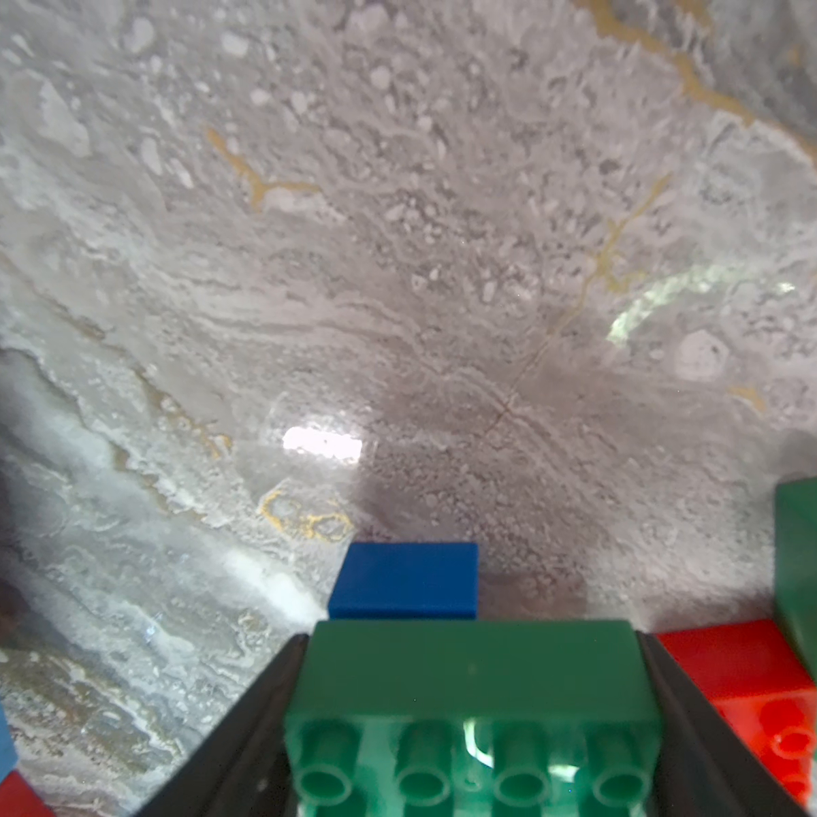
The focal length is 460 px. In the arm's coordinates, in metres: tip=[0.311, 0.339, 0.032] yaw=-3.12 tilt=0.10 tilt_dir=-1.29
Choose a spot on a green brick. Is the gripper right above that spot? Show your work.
Green brick: at (469, 697)
Going straight down, the gripper lands at: (470, 662)
Error right in the picture ≈ 0.000 m
Error up in the picture ≈ 0.010 m (measured in the arm's xy plane; from this camera angle, the point appears below the landing spot)
Picture right, in the arm's axes = (cos(yaw), sin(yaw)) = (cos(-3.12), sin(-3.12)) = (-1.000, -0.022)
Picture up, in the arm's axes = (-sin(yaw), cos(yaw)) = (0.022, -1.000)
Move = error right × picture right + error up × picture up = 0.000 × (-1.000, -0.022) + 0.010 × (0.022, -1.000) = (0.000, -0.010) m
Target = tip + move = (0.311, 0.339) + (0.000, -0.010) = (0.311, 0.329) m
Length of the move = √(0.000² + (-0.010)²) = 0.010 m
Lined up (within 0.02 m)? 0.010 < 0.02, so yes
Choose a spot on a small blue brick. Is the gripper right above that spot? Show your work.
Small blue brick: at (402, 580)
Going straight down, the gripper lands at: (470, 662)
Error right in the picture ≈ -0.015 m
Error up in the picture ≈ 0.009 m
Picture right, in the arm's axes = (cos(yaw), sin(yaw)) = (cos(-3.12), sin(-3.12)) = (-1.000, -0.022)
Picture up, in the arm's axes = (-sin(yaw), cos(yaw)) = (0.022, -1.000)
Move = error right × picture right + error up × picture up = -0.015 × (-1.000, -0.022) + 0.009 × (0.022, -1.000) = (0.015, -0.009) m
Target = tip + move = (0.311, 0.339) + (0.015, -0.009) = (0.326, 0.330) m
Length of the move = √(0.015² + (-0.009)²) = 0.017 m
Lined up (within 0.02 m)? 0.017 < 0.02, so yes
